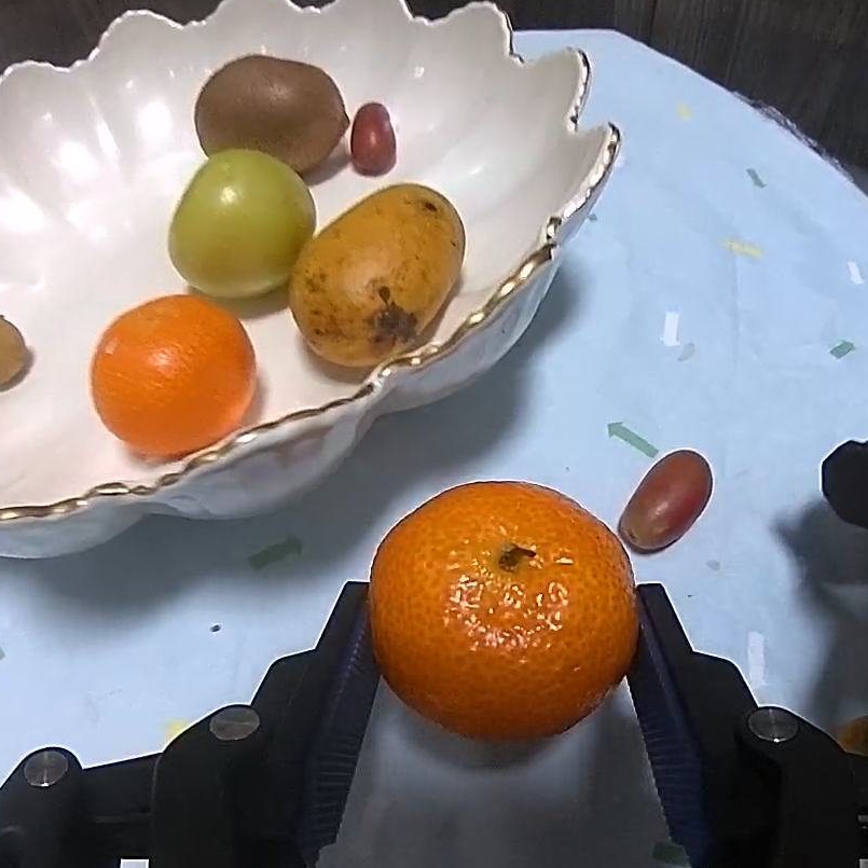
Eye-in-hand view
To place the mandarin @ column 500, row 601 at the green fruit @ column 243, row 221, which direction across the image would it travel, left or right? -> left
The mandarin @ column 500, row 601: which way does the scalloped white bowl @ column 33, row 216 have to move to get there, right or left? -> right
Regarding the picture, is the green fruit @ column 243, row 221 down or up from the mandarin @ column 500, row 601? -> up
